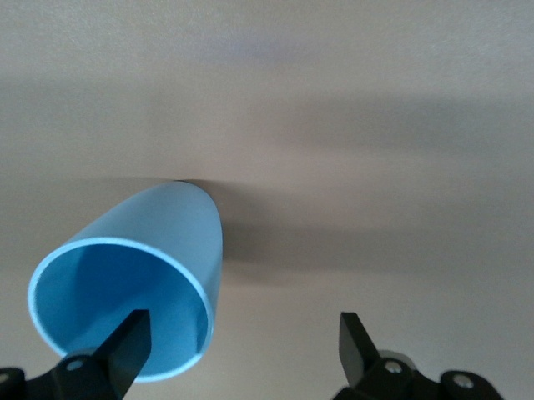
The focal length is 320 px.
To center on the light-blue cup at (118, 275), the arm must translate left.
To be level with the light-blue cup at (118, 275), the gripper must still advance 1.2 in.
